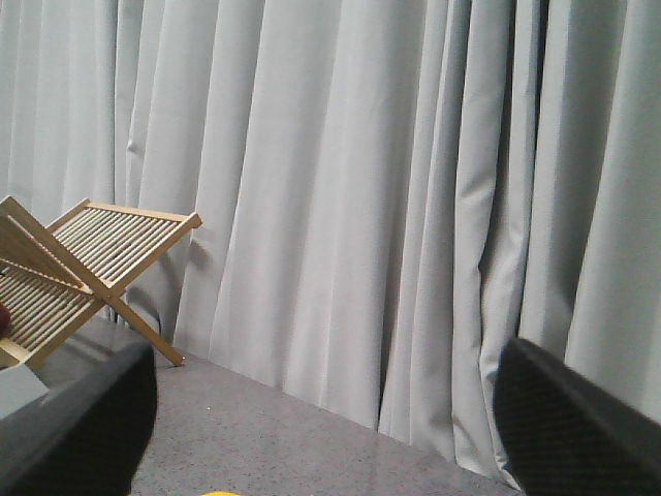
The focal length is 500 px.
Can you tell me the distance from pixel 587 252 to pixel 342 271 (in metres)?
0.34

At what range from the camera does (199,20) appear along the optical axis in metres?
0.99

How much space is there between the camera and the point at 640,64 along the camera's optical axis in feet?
1.73

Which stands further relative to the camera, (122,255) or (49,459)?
(122,255)

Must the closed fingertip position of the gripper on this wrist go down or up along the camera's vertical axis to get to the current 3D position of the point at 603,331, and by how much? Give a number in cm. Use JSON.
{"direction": "down", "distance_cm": 6.9}

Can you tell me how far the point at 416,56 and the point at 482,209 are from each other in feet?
0.86

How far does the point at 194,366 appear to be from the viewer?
3.008 ft

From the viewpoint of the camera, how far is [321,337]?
0.82m

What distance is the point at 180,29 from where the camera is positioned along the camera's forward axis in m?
1.00

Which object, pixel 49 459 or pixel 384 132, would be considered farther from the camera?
pixel 384 132

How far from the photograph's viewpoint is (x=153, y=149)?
1.04 metres

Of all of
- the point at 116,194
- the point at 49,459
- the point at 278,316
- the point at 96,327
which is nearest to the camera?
the point at 49,459

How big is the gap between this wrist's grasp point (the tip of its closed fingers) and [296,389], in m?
0.75

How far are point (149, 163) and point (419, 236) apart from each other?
64.0cm

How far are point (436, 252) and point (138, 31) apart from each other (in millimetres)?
901

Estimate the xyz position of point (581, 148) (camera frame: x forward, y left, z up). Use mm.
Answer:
(574, -279, 100)

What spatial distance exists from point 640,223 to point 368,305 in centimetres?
35.8

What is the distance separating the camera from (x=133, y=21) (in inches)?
45.13

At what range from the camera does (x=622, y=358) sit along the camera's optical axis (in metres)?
0.55

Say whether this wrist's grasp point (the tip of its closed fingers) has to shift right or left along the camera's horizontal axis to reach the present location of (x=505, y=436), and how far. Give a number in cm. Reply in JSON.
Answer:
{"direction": "right", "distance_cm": 3.7}

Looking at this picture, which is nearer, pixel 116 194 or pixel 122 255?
pixel 122 255

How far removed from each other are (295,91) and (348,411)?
514mm

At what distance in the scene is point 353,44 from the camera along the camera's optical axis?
2.479 feet

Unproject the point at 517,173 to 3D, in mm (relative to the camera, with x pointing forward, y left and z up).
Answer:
(596, -216, 75)

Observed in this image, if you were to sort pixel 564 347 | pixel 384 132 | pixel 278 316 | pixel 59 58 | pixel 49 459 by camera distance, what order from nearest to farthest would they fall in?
pixel 49 459, pixel 564 347, pixel 384 132, pixel 278 316, pixel 59 58

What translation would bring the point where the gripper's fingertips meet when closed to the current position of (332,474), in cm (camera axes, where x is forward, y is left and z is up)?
(46.9, 0.3, -24.2)

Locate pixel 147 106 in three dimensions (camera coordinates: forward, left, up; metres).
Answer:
(1.095, 0.403, 0.280)
